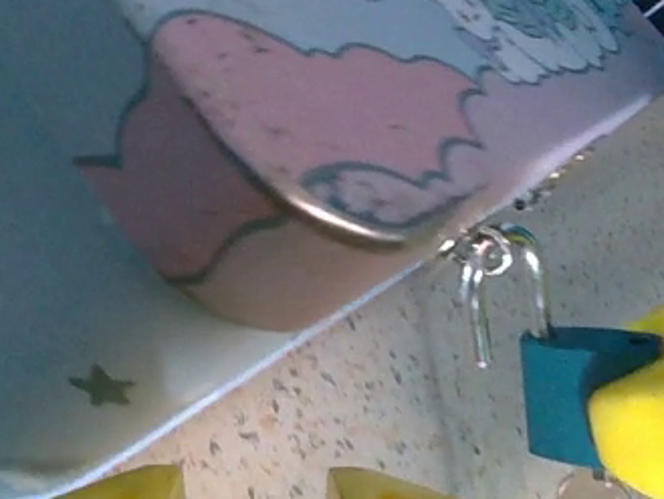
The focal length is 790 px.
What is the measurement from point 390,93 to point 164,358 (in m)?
0.033

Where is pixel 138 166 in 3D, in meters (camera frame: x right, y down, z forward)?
(-0.016, -0.007, 0.062)

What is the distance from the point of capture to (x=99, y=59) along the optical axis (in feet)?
0.201

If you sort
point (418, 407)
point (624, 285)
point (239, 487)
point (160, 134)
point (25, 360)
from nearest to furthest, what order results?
point (160, 134), point (25, 360), point (239, 487), point (418, 407), point (624, 285)

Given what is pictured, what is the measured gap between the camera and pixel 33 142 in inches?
2.77

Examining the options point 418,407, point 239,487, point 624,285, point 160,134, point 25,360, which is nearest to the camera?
point 160,134

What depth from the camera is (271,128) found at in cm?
6.0

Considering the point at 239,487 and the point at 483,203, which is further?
the point at 239,487

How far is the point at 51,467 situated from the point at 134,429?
0.014m

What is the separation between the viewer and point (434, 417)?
193 millimetres

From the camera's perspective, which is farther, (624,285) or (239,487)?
(624,285)

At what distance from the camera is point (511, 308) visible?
24.7cm

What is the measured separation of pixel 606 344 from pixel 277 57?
106 mm

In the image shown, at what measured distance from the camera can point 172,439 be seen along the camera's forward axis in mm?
138

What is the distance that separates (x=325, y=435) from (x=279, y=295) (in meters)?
0.107

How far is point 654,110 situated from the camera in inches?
20.26

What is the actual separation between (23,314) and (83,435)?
1.5 centimetres

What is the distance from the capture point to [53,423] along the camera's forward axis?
0.271 ft

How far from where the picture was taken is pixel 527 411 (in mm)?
160

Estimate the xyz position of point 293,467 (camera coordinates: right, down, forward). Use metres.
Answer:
(-0.008, 0.042, 0.154)

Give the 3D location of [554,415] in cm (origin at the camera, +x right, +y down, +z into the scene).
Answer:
(4.2, 3.1, 15.6)

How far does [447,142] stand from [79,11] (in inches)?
1.39

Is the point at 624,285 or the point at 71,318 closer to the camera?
the point at 71,318
